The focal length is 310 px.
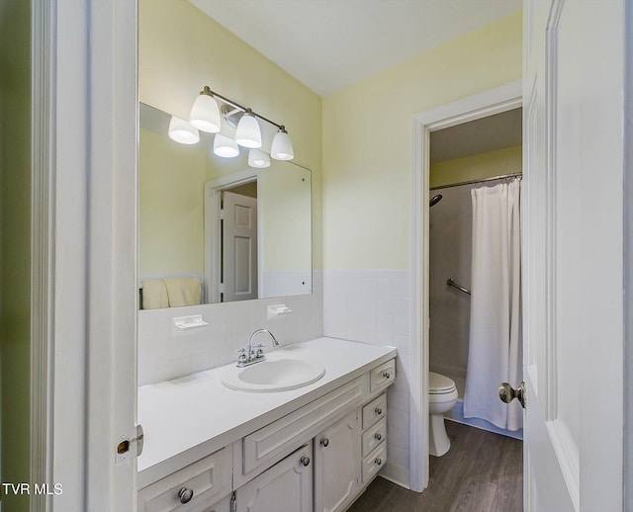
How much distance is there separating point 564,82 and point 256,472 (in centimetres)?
128

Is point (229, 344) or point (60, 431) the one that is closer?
point (60, 431)

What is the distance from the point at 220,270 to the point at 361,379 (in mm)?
913

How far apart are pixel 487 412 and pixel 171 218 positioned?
2646mm

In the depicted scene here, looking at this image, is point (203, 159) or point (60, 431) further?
point (203, 159)

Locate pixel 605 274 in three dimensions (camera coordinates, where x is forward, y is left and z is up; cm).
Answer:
(24, -23, -1)

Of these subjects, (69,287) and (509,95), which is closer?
(69,287)

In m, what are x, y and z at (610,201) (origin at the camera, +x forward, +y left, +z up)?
(0.23, -0.22, 0.04)

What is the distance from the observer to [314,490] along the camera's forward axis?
51.0 inches

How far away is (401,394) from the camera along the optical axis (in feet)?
6.04

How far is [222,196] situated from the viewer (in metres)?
1.63

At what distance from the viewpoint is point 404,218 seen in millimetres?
1834

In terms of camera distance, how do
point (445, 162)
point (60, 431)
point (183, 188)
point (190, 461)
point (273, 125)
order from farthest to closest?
point (445, 162), point (273, 125), point (183, 188), point (190, 461), point (60, 431)

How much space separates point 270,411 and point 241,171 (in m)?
1.23

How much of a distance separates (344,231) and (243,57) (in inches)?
46.2

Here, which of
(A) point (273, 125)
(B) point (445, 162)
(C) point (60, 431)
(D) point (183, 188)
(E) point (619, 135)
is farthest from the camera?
(B) point (445, 162)

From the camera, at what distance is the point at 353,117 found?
6.81 feet

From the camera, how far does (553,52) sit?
1.68ft

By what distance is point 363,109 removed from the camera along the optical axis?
203 cm

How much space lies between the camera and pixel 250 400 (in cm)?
113

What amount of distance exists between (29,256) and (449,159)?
10.9 feet

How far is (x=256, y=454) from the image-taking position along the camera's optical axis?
3.36 ft

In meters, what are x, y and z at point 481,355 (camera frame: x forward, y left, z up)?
(2.49, -1.33, -0.81)
